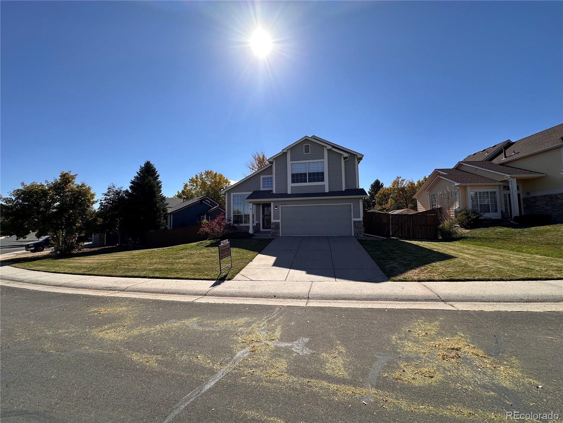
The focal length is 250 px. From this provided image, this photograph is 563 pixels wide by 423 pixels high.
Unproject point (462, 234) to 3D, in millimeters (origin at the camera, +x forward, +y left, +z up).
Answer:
(16906, -12342, -1592)

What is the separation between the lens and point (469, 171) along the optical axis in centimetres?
2444

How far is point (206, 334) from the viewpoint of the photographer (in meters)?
4.45

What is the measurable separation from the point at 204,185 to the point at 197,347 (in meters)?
50.3

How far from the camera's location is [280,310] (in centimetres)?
564

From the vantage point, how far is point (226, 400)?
277 centimetres

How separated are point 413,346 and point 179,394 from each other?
11.0 feet

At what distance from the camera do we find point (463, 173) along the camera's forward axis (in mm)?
23406

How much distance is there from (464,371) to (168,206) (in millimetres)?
33268

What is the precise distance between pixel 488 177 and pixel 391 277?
2088 centimetres

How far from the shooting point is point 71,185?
1961 cm

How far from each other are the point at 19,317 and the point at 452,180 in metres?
26.1

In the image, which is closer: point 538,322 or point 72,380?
point 72,380

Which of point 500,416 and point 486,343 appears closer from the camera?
point 500,416

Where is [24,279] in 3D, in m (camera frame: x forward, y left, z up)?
(10.42, 10.78, -2.83)

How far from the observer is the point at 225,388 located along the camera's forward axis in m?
2.98

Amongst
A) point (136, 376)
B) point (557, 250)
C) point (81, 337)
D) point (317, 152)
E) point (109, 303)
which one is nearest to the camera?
point (136, 376)

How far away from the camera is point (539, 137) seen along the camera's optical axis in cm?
2272

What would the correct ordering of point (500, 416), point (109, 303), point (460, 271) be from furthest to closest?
point (460, 271) → point (109, 303) → point (500, 416)

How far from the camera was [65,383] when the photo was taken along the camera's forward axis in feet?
10.6

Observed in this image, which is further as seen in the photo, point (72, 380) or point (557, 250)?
point (557, 250)

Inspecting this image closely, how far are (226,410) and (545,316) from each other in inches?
243

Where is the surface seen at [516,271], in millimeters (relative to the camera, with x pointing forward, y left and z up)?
(7906, -7463, -1898)
